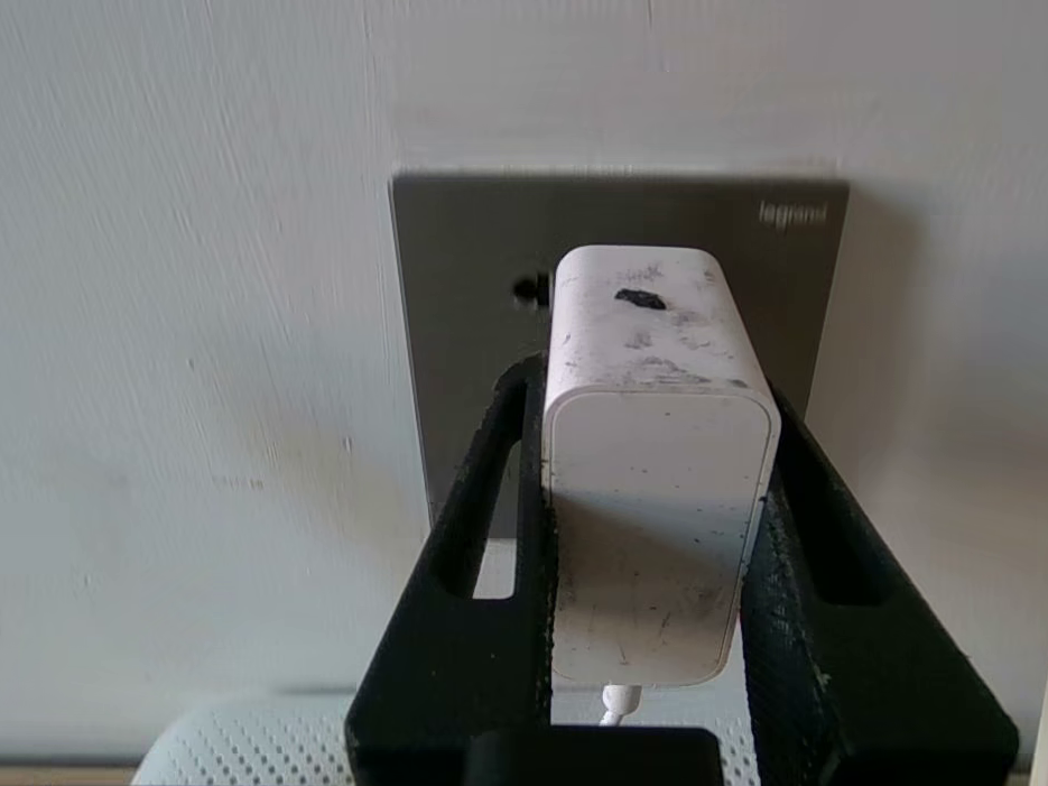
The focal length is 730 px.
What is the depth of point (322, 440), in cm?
18.8
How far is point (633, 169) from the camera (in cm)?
15.8
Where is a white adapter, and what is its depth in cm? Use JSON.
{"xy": [658, 410], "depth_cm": 9.2}
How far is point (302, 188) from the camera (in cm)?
15.9
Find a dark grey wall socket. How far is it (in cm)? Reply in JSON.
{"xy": [489, 228], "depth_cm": 15.7}
